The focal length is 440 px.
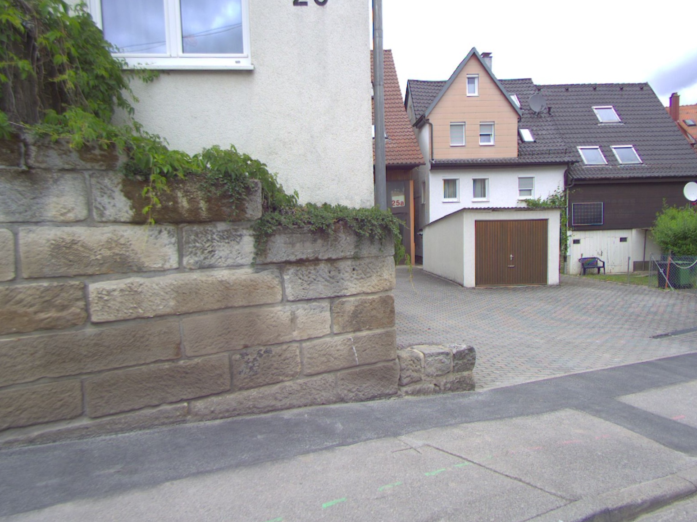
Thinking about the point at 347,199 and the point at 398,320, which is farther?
the point at 398,320

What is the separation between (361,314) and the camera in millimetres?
3979

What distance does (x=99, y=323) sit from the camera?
293 centimetres

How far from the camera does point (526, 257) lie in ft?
49.0

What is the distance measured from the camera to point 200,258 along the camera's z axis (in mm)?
3262

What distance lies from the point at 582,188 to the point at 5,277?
24.6 m

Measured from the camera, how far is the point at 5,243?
8.77ft

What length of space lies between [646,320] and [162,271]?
10.1 meters

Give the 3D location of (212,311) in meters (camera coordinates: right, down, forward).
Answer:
(-1.03, 0.37, 3.30)

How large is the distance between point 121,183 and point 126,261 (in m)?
0.51

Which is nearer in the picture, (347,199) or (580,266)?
(347,199)

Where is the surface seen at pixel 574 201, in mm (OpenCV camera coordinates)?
(11306, -2864, 22669)

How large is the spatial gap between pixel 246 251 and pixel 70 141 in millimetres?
1348

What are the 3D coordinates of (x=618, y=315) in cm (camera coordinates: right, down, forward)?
(608, 119, 1023)

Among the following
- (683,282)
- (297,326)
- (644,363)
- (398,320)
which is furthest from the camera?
(683,282)

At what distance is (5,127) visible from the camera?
274cm

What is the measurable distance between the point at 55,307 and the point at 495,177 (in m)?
21.9

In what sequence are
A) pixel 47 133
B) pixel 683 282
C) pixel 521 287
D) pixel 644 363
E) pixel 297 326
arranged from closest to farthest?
1. pixel 47 133
2. pixel 297 326
3. pixel 644 363
4. pixel 521 287
5. pixel 683 282

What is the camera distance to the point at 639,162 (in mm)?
23137

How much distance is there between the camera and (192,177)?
3193mm

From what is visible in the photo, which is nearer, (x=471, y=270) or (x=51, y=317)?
(x=51, y=317)

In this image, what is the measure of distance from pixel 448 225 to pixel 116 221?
13759 millimetres

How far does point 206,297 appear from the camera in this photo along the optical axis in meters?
3.30
